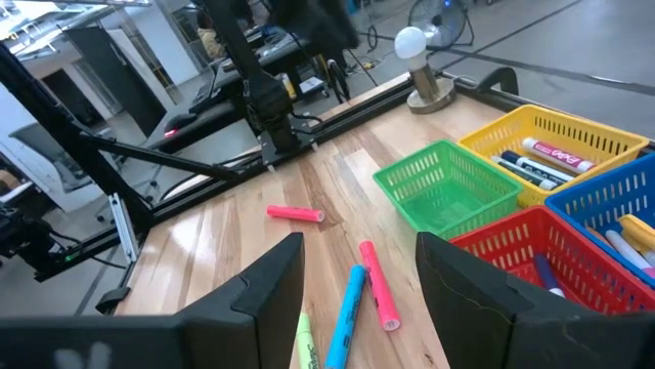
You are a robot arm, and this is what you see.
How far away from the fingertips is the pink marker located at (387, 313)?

24 centimeters.

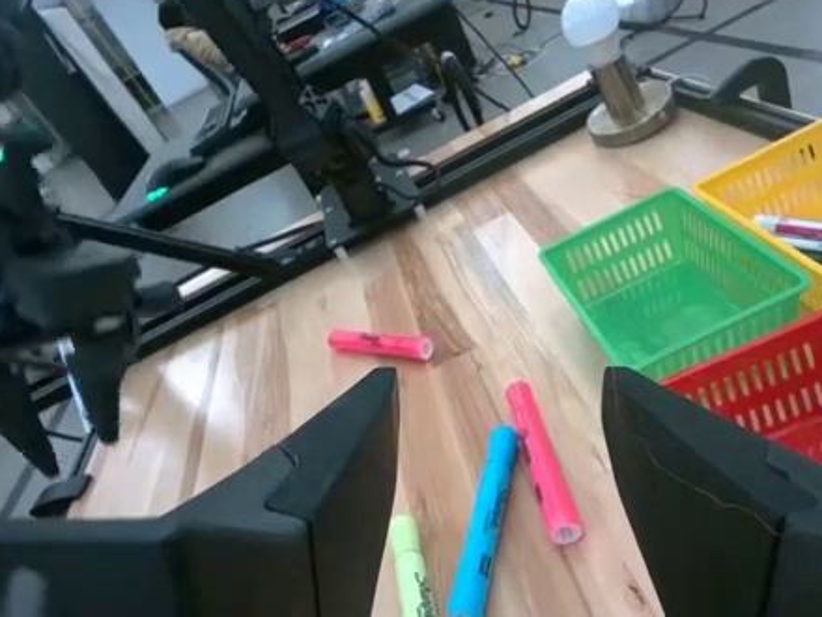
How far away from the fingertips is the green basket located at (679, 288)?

37 centimeters.

